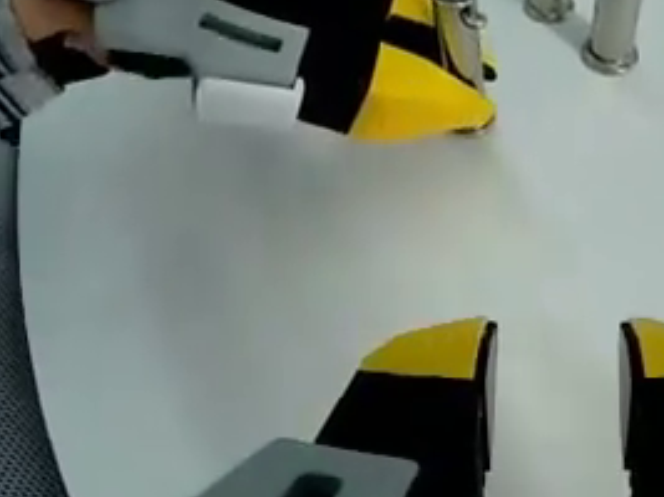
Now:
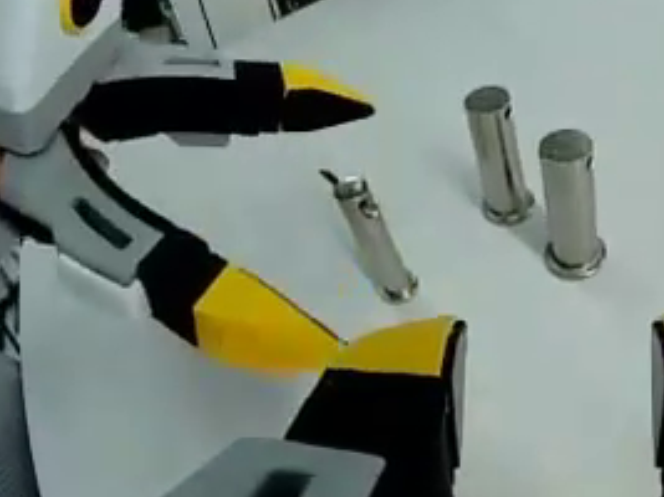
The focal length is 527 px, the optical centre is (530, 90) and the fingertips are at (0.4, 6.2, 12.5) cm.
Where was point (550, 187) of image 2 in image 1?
out of view
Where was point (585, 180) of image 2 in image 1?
out of view
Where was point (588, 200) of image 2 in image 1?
out of view
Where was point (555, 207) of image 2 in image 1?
[603, 2]
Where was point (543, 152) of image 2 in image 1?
out of view
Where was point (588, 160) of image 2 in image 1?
out of view
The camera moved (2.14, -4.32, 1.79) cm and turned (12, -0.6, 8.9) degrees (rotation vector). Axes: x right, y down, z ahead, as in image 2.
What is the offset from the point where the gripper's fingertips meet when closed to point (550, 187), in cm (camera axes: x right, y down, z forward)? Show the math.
Same point in image 1: out of view, so can't triangulate
Depth by eye ≈ 19.2 cm
Right of the camera = (x − centre x) × depth / focal length = (550 − 530) × 19.2 / 527 = 0.7 cm
Down from the camera = (y − centre y) × depth / focal length = (187 − 90) × 19.2 / 527 = 3.5 cm
Offset = (right, down, depth) − fingertips = (0.7, 3.5, 19.2) − (0.4, 6.2, 12.5) = (0.3, -2.7, 6.7) cm
Is that point where the fingertips would close? no
